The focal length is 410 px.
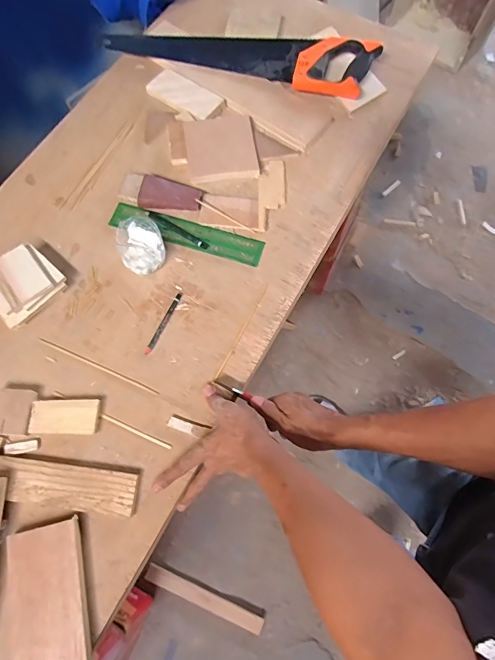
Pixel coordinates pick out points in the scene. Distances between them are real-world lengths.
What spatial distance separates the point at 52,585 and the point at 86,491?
0.345 feet

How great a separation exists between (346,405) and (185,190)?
959 millimetres

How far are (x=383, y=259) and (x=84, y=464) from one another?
4.061 feet

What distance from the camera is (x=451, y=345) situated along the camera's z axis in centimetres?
137.3

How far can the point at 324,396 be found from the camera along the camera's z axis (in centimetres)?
137.3

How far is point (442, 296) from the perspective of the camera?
4.748 ft

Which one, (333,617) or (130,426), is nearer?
(333,617)

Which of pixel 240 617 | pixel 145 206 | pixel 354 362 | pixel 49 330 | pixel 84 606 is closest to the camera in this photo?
pixel 84 606

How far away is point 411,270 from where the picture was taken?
4.799 feet

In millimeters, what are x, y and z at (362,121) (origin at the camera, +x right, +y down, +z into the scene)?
(207, -377, 733)

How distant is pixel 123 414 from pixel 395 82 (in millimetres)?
767

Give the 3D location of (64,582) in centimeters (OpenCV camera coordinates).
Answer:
(-21.6, 29.7, 47.9)

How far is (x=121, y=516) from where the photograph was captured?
516 millimetres

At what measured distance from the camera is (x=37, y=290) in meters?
0.588

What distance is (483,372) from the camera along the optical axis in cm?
133.8

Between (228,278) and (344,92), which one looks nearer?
(228,278)

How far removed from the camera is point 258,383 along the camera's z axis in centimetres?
133.9

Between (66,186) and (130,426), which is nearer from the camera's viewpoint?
(130,426)

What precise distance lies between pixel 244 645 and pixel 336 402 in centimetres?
73.7

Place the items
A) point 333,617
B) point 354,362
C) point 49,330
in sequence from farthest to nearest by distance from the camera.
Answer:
point 354,362, point 49,330, point 333,617

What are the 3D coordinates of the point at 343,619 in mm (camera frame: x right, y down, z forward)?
(66, 200, 281)

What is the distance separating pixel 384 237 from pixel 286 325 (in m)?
0.498

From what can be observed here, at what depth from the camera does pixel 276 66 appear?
73.9cm
